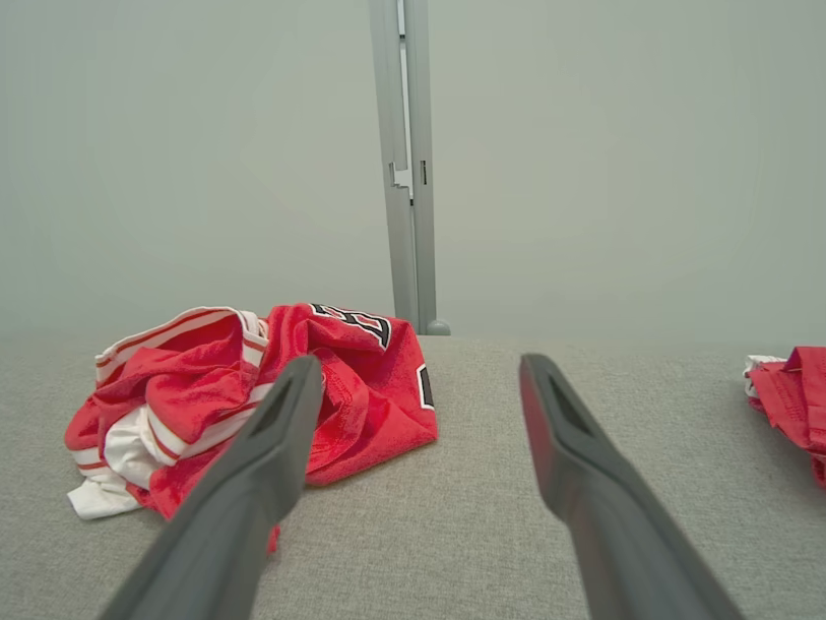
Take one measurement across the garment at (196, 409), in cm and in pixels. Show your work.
Physical size: about 24.2 cm
Edge pixels: (65, 437), (423, 361)
Apparent size = sqrt((423 - 65)^2 + (437 - 361)^2) = 366 px
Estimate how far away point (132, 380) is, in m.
0.293
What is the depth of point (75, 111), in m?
0.790
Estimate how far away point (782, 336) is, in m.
0.740
